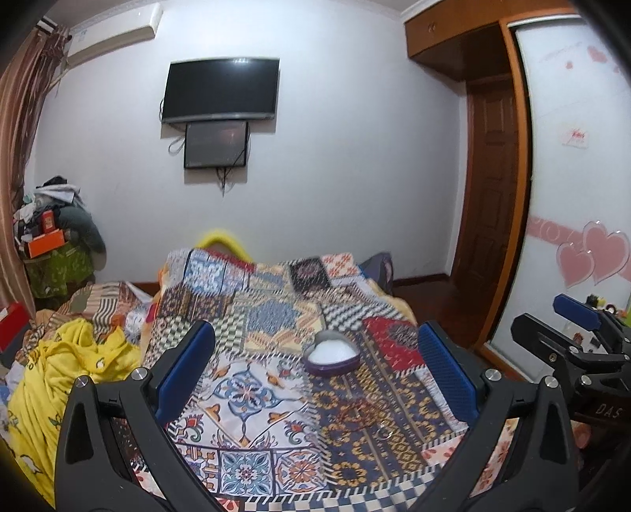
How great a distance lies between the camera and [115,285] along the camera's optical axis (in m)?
0.83

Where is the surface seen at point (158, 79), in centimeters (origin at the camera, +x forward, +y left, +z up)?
(101.2, 102.8, 113.9)

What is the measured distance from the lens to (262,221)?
1.54 m

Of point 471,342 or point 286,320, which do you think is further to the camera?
point 471,342

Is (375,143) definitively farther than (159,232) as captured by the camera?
Yes

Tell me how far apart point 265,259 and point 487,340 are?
1522 mm

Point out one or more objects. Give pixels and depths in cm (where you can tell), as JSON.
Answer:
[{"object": "wooden door", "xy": [493, 189], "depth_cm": 154.9}, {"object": "purple heart-shaped jewelry box", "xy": [332, 357], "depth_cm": 40.8}, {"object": "red bead bracelet", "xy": [357, 412]}, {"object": "cluttered stand", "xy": [51, 252]}, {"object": "yellow garment", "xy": [67, 366]}, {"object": "patchwork quilt", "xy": [252, 323], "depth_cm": 49.6}]

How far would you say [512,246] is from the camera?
3.034ft

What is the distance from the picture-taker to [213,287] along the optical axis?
2.297 ft

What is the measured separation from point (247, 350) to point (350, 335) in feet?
0.71

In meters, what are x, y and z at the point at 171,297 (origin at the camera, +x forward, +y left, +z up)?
(0.629, 0.435, -0.133)

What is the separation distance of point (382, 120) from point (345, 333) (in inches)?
63.77

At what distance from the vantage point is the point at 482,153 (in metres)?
1.59

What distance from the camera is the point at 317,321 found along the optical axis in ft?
1.72

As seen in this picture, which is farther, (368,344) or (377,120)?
(377,120)

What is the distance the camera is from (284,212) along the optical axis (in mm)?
1573

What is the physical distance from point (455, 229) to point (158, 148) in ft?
8.22

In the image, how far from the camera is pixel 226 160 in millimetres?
1295
